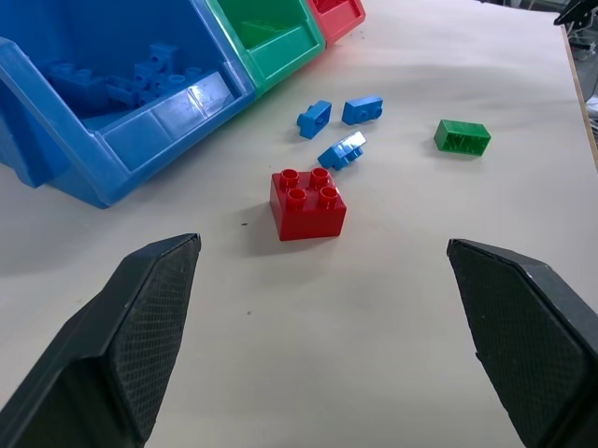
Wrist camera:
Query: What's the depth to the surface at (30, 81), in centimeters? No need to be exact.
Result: It's 14 cm away.
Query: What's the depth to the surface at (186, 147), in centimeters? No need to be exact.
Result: It's 19 cm away.
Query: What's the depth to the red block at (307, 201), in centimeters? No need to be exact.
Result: It's 18 cm away.
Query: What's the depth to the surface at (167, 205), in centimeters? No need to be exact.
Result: It's 19 cm away.
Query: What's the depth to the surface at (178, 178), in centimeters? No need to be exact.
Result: It's 21 cm away.
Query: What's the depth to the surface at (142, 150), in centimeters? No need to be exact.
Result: It's 17 cm away.
